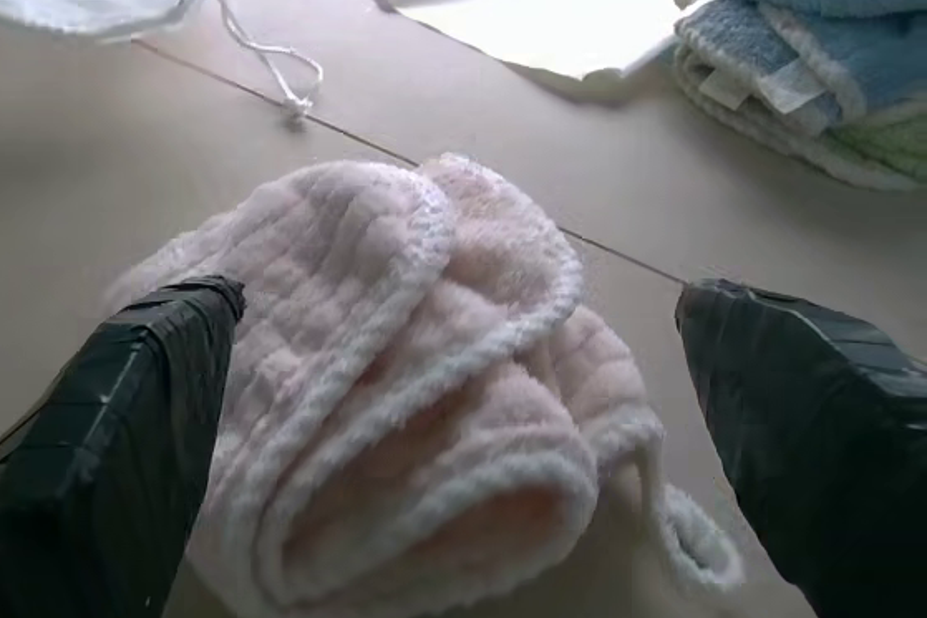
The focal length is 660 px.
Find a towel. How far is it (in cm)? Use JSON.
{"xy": [413, 388], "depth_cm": 14.4}
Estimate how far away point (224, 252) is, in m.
0.193
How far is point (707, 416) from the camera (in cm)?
9.1
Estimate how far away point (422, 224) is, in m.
0.176
